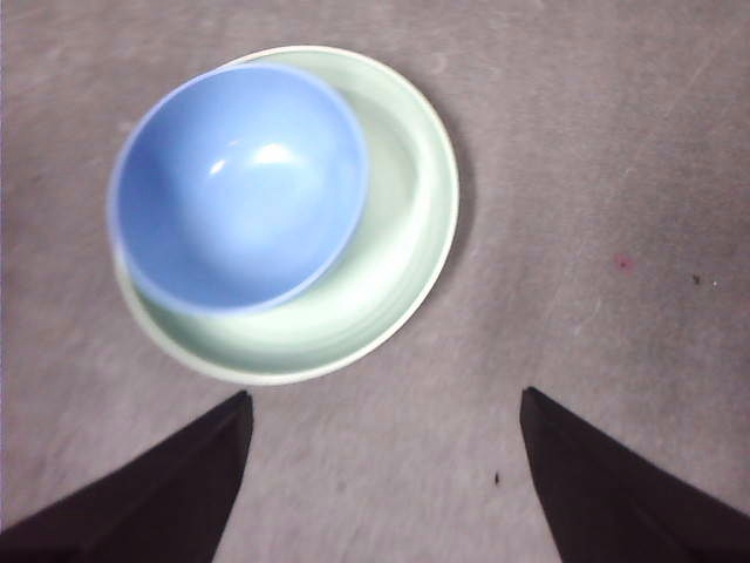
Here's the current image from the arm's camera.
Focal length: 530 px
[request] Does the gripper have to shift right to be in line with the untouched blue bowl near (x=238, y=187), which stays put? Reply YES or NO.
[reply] NO
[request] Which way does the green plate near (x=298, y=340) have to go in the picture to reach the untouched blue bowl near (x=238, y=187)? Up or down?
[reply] up
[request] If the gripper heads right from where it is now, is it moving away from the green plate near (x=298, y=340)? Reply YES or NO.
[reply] YES
